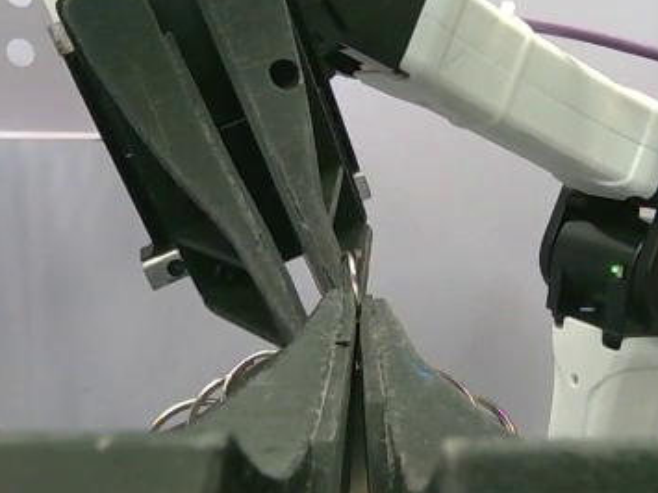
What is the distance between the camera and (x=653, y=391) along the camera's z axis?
0.42 m

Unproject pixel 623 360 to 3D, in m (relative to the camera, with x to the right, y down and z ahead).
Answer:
(0.171, 0.066, 0.413)

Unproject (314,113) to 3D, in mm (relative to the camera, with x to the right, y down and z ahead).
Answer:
(-4, -41, 222)

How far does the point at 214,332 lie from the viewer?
2.577 ft

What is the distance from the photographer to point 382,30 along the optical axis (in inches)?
12.06

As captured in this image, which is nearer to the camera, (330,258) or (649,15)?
(330,258)

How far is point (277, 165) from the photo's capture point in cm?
18.7

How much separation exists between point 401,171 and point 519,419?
0.29 m

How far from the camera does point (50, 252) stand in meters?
0.79

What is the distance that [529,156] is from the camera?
1.248 feet

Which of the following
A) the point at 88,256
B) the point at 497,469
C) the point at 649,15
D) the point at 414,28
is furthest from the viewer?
the point at 88,256

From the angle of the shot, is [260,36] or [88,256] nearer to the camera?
[260,36]

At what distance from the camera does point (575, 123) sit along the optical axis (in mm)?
371

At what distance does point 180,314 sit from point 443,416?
0.72m

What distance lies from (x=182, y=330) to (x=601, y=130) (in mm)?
532

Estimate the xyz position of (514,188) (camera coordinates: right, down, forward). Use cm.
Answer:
(18.7, -5.9, 72.1)

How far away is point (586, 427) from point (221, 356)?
0.45 metres

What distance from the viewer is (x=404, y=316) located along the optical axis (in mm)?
755

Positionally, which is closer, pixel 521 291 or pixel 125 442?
pixel 125 442

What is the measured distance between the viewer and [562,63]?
36.0 centimetres

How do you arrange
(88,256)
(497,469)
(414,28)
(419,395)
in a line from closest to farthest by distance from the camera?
(497,469) → (419,395) → (414,28) → (88,256)

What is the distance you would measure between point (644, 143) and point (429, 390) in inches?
13.46

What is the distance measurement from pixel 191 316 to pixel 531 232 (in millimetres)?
366
